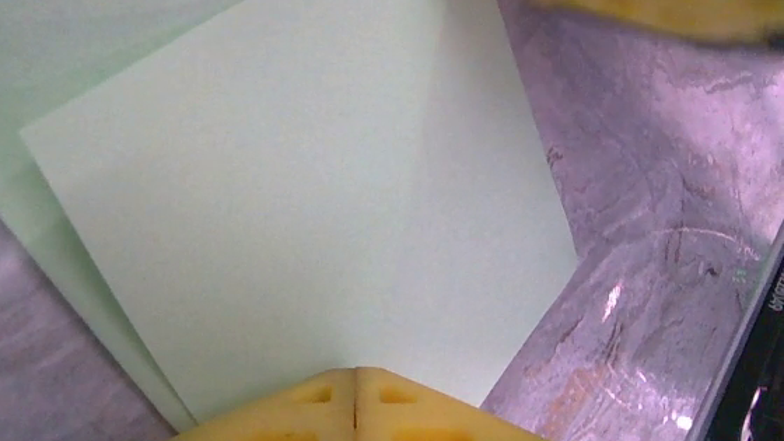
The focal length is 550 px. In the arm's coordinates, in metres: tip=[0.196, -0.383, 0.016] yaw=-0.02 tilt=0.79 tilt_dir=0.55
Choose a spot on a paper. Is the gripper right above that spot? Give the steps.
Paper: pixel (259, 203)
Where the gripper would land: (340, 395)
Offset right in the picture ≈ -0.017 m
Offset up in the picture ≈ 0.035 m
Picture right, in the arm's axes = (cos(yaw), sin(yaw)) = (cos(-0.02), sin(-0.02)) = (1.000, -0.020)
Picture up, in the arm's axes = (-sin(yaw), cos(yaw)) = (0.020, 1.000)
Move = offset right · picture right + offset up · picture up = -0.017 · (1.000, -0.020) + 0.035 · (0.020, 1.000) = (-0.016, 0.035) m
Goal = tip + move = (0.196, -0.383) + (-0.016, 0.035) = (0.180, -0.348) m
Length of the move = √((-0.016)² + 0.035²) = 0.038 m
Lined up (within 0.02 m)? 0.038 ≥ 0.02, so no
